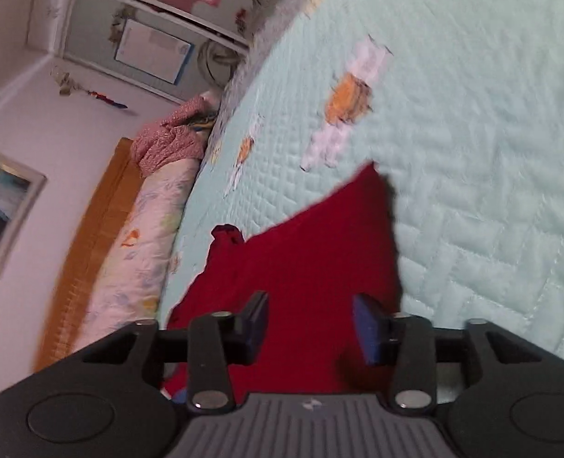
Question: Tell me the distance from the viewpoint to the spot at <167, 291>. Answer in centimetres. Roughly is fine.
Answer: 98cm.

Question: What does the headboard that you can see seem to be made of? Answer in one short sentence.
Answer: It seems to be made of wood.

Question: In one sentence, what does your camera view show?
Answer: My gripper is over a bed with a pale mint quilted cover and a dark red fabric item on it, with a floral pillow and a wooden headboard off to the left.

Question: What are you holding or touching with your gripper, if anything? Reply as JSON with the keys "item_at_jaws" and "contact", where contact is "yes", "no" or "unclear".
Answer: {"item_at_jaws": "dark red fabric item", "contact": "unclear"}

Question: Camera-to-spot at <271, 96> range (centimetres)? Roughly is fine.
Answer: 58cm.

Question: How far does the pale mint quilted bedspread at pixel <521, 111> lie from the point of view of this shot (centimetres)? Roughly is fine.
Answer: 11cm.

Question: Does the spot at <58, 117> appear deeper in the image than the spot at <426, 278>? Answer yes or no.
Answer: Yes.

